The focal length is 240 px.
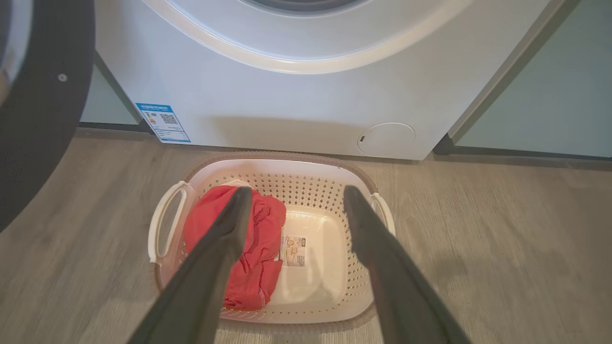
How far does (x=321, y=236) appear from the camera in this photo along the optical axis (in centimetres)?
44.9

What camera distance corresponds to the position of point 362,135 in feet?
1.544

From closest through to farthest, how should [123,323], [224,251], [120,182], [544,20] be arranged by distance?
[224,251] → [544,20] → [123,323] → [120,182]

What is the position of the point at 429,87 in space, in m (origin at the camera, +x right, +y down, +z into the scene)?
(0.192, -0.120, 0.364)

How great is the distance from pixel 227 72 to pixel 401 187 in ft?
1.380

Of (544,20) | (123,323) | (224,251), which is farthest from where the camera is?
(123,323)

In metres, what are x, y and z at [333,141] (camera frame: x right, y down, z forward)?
(0.056, -0.048, 0.490)

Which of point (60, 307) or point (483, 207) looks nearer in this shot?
point (60, 307)

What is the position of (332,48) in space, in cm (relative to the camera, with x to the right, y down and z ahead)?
(3.7, -16.5, 33.3)

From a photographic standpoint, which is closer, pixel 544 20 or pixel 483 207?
pixel 544 20

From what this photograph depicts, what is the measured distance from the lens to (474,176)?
55.4 cm

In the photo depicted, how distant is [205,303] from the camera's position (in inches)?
2.50

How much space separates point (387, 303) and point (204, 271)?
5.3 centimetres

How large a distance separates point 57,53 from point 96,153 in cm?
44.2

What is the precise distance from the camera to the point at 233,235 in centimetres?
8.4

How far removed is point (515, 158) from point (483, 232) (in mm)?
260

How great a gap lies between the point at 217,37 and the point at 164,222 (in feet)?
0.892

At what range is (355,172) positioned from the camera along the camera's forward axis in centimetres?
36.3

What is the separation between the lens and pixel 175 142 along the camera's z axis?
0.525 metres

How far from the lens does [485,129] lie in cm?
44.4

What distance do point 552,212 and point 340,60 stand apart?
1.959 feet

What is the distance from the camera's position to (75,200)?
48.1 centimetres

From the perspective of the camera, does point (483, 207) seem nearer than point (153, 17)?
No
